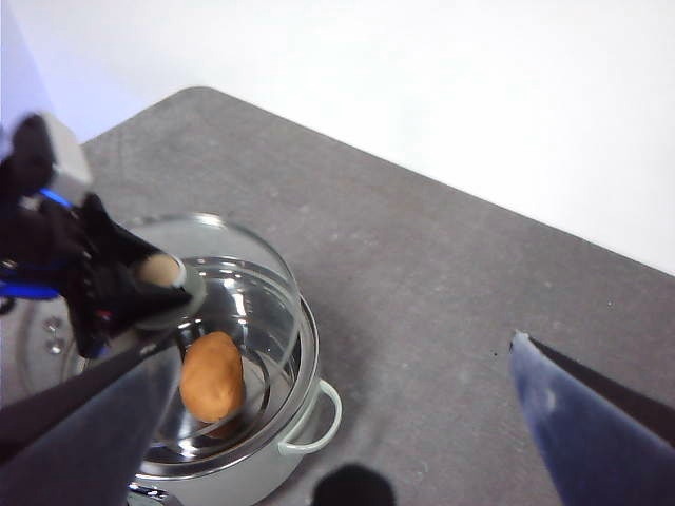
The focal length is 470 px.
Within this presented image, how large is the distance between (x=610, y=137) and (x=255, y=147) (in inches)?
23.35

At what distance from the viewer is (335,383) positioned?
1.926 ft

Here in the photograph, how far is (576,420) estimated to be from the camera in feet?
0.328

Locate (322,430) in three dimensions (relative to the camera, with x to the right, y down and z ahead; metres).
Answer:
(-0.027, 0.206, 0.546)

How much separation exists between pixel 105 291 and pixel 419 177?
628 millimetres

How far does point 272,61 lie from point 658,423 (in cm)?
94.2

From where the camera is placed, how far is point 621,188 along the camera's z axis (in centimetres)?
70.1

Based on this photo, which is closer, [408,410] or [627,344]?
[408,410]

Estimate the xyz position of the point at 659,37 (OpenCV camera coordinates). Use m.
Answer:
(0.377, -0.258, 0.570)

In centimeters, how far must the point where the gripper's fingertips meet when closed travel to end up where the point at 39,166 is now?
28.5

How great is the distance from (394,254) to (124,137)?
1.858 ft

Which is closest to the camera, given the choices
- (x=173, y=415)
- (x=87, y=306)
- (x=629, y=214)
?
(x=87, y=306)

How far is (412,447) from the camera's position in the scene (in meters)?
0.538

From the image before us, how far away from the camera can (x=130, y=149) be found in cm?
88.0

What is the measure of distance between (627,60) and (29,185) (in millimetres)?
664

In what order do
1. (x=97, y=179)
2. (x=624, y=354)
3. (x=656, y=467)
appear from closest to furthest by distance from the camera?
1. (x=656, y=467)
2. (x=624, y=354)
3. (x=97, y=179)

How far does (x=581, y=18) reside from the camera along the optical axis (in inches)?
23.72

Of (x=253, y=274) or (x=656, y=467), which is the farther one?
(x=253, y=274)

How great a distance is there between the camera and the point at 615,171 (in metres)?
0.692

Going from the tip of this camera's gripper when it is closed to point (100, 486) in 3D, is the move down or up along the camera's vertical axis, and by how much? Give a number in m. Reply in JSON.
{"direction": "down", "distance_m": 0.020}

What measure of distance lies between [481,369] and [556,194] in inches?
12.95

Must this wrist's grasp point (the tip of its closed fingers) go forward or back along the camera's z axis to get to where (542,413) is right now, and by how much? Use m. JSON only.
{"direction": "back", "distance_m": 0.021}

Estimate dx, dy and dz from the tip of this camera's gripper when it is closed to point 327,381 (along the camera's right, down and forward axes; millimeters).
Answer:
(-23, 135, 455)

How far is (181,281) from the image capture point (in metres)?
0.416

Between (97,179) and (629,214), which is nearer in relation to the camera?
(629,214)

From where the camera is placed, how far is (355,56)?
80.8 centimetres

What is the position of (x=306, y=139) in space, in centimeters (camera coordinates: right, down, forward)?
(-7.8, -22.1, 93.6)
